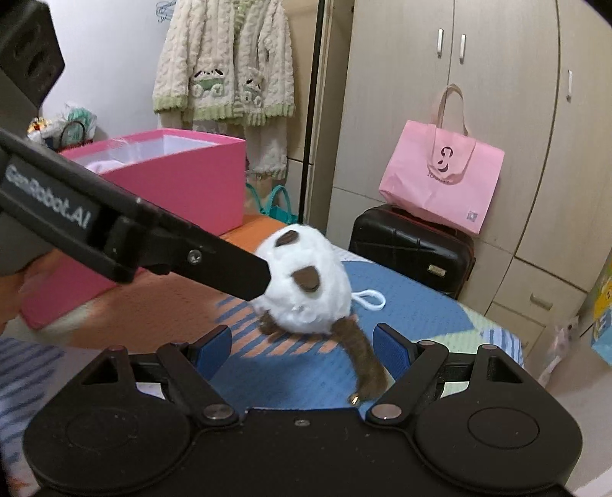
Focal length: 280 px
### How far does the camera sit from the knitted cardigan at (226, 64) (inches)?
31.3

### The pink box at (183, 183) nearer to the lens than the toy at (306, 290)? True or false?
False

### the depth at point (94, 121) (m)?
0.954

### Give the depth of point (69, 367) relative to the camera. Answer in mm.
149

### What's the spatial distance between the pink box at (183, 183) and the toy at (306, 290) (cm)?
16.9

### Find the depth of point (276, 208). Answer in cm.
119.6

